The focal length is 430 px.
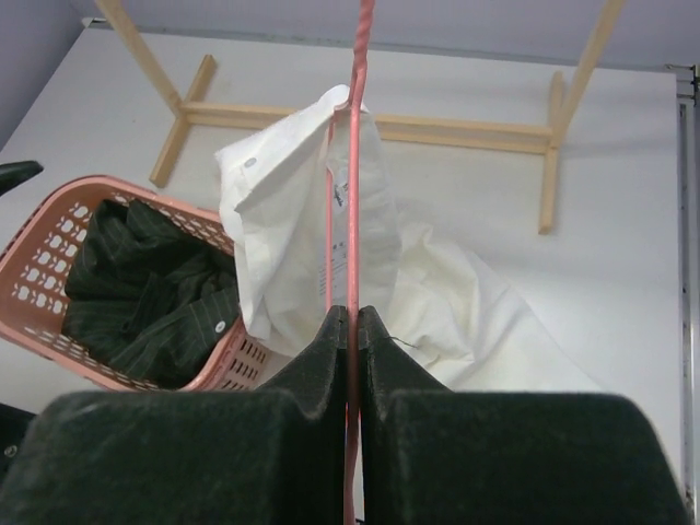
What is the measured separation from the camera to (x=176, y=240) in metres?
0.490

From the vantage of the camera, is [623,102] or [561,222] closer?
[561,222]

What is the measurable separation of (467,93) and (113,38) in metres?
0.713

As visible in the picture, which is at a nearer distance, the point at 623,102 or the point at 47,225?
the point at 47,225

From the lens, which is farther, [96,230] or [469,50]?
[469,50]

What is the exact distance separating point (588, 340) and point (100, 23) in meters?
1.073

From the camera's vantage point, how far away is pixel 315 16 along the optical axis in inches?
29.80

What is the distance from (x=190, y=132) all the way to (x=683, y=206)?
2.467 feet

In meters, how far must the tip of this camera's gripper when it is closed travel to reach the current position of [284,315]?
0.220

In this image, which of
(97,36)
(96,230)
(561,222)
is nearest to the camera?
(96,230)

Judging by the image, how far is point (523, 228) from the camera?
1.902ft

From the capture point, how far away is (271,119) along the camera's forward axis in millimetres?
683

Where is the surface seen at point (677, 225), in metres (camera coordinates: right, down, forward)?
(0.420, -0.056, 0.556)

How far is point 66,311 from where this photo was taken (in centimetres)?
52.0

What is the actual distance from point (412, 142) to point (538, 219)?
217 mm

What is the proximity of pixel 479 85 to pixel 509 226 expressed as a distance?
258 millimetres

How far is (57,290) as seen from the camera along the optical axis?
509 millimetres

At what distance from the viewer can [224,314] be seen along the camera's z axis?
15.87 inches

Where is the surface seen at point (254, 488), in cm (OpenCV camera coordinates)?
(-0.7, 1.5, 3.0)

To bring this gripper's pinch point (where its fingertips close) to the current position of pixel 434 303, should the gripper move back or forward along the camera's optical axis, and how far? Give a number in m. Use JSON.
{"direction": "forward", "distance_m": 0.347}

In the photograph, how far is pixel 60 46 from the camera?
2.885 ft

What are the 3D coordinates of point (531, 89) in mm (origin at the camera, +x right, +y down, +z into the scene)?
(273, -281, 669)

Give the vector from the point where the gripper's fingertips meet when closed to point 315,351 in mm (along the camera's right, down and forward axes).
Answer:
(-9, 4, -50)

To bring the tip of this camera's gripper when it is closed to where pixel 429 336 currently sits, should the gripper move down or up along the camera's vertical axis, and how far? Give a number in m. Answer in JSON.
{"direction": "down", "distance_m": 0.056}

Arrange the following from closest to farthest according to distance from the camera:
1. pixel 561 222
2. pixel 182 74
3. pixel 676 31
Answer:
1. pixel 561 222
2. pixel 676 31
3. pixel 182 74

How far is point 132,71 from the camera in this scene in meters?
0.808

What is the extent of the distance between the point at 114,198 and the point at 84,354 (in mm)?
185
